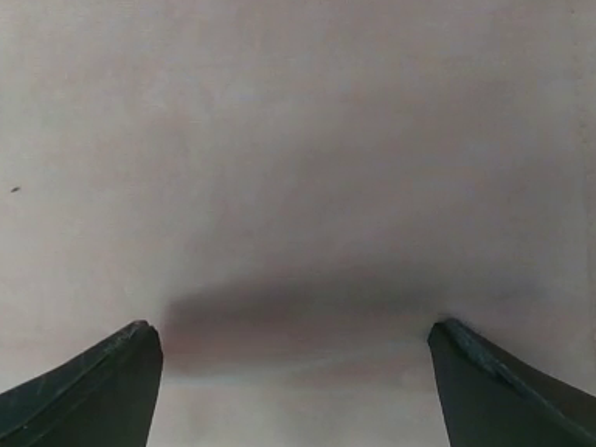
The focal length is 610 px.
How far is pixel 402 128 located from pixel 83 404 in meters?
0.08

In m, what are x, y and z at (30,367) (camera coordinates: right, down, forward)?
(-0.081, 0.044, 0.183)

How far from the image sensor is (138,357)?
12.9 centimetres

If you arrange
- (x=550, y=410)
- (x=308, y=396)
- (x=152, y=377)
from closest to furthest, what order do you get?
(x=550, y=410) < (x=152, y=377) < (x=308, y=396)

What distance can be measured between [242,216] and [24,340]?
0.271ft

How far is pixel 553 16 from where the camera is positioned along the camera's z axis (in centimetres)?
12.0

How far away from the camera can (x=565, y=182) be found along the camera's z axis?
13.1 centimetres

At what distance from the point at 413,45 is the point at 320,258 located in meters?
0.05

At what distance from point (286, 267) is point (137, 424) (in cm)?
5.1

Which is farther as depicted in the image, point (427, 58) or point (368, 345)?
point (368, 345)

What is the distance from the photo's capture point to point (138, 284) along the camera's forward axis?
0.16 meters

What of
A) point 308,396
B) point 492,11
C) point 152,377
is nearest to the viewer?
point 492,11

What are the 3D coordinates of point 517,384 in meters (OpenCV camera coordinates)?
(0.036, 0.027, 0.099)

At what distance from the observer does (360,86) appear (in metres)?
0.13

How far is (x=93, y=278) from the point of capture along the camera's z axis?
16.5 centimetres

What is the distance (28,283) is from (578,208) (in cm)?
14.3

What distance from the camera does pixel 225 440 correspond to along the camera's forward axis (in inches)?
6.96

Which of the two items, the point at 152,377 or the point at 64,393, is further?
the point at 152,377

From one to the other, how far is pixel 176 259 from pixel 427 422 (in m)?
0.08

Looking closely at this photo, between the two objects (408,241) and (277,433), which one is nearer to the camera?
(408,241)

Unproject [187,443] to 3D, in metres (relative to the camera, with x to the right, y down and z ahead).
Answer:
(-0.034, 0.066, 0.180)

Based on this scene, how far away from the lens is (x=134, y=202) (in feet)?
0.51

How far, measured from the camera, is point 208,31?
0.443 feet
